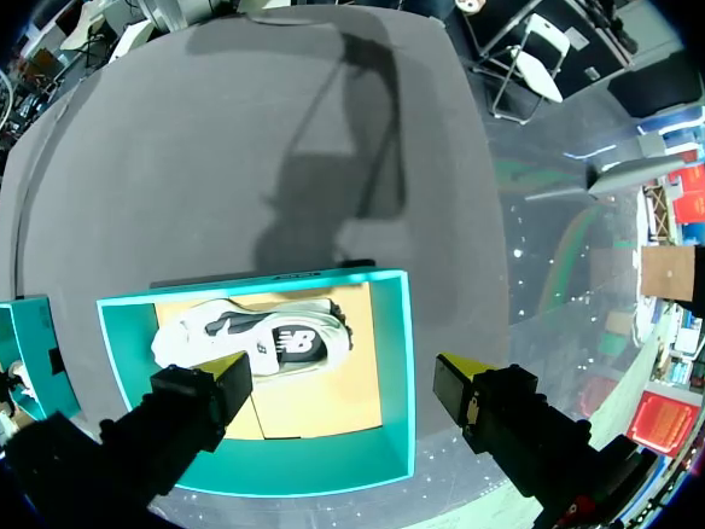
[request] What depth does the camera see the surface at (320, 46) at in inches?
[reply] 14.4
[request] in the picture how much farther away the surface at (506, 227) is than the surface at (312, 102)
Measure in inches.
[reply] 37.9
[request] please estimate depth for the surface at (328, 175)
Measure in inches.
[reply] 14.8
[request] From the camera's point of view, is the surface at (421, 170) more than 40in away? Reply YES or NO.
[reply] NO.
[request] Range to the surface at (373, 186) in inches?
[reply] 15.3
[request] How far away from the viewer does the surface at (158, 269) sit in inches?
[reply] 13.0
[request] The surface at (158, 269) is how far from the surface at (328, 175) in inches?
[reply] 12.5
